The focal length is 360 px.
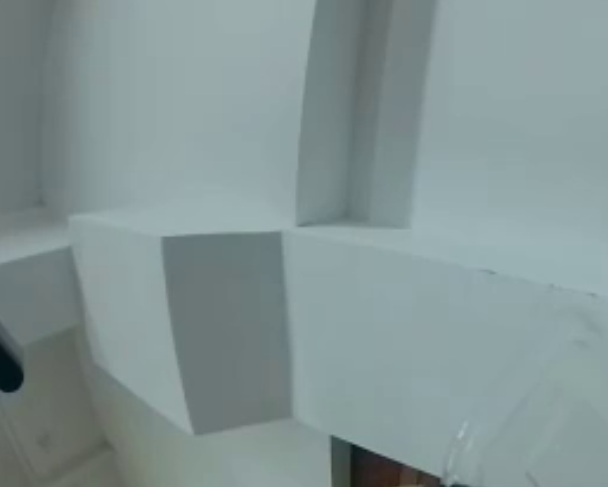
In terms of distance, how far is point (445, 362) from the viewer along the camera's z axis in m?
0.479

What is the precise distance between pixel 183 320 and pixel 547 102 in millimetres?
724

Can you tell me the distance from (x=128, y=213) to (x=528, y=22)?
929 millimetres

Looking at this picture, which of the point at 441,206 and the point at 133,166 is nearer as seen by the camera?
the point at 441,206

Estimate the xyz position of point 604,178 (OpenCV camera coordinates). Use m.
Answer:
(0.460, -0.130, 0.441)

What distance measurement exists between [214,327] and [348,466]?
1.760ft

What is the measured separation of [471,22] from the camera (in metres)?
0.566

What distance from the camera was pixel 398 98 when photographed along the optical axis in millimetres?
674

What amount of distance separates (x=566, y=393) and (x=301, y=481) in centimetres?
76.5

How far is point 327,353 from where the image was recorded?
2.075 feet

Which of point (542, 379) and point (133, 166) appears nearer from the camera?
point (542, 379)

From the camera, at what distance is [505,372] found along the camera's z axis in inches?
16.46

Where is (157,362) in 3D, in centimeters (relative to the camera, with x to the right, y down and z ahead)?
(-30.6, 22.6, 73.2)

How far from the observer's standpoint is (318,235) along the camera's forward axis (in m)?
0.609

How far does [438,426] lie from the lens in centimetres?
50.3

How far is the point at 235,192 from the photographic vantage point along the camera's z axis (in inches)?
30.12

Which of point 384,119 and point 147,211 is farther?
point 147,211
